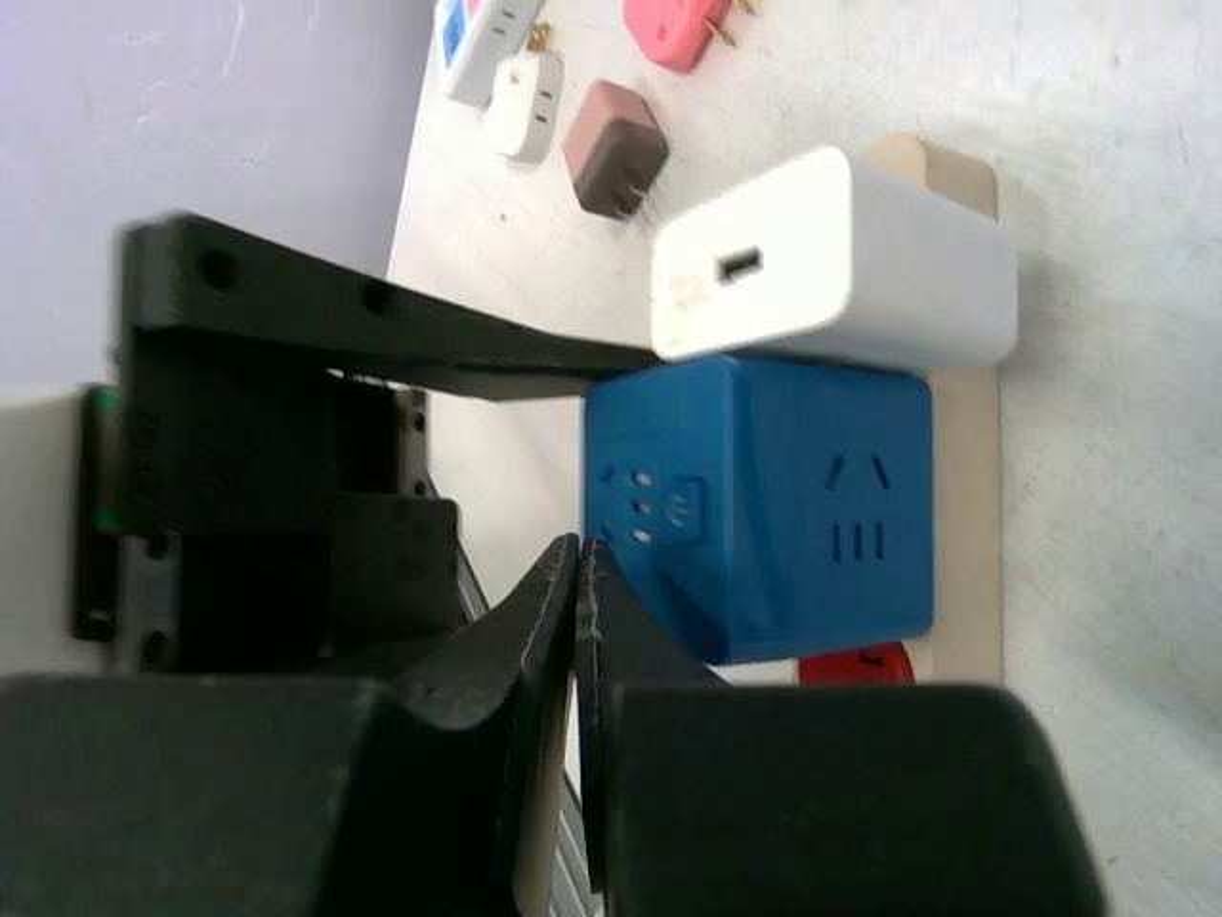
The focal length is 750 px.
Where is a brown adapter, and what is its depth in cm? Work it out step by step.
Position in the image: (617, 151)
Endpoints: (584, 209), (641, 97)
Span in pixels = sqrt((641 - 584)^2 + (209 - 97)^2) = 126 px
Actual span: about 5.5 cm
Depth = focal length * actual span / span in pixels = 750 * 5.5 / 126 = 32.7 cm
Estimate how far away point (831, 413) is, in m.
0.151
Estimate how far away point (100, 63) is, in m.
0.583
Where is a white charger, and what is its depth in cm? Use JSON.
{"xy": [825, 258], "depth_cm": 12.9}
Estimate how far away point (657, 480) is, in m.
0.162
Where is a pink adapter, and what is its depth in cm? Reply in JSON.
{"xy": [673, 29], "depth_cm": 29.5}
